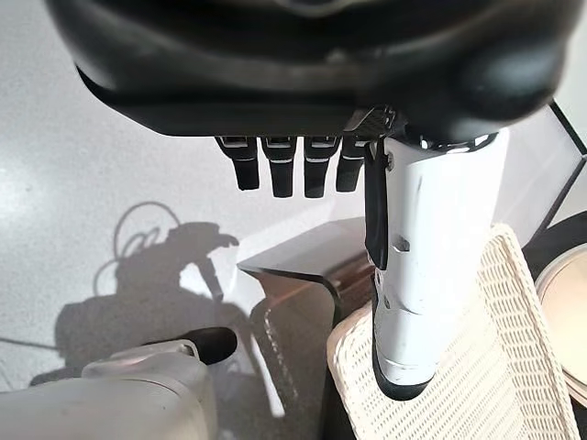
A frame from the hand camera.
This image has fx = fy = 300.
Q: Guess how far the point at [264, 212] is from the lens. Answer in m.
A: 0.644m from the camera.
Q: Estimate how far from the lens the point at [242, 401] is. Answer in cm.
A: About 55.0cm.
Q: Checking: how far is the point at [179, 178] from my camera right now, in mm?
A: Depth: 575mm.
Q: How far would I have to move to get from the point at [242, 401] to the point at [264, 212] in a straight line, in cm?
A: ~36.3cm
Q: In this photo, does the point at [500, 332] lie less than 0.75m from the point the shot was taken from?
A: Yes
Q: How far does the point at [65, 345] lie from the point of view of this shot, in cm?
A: Close to 45.3cm.
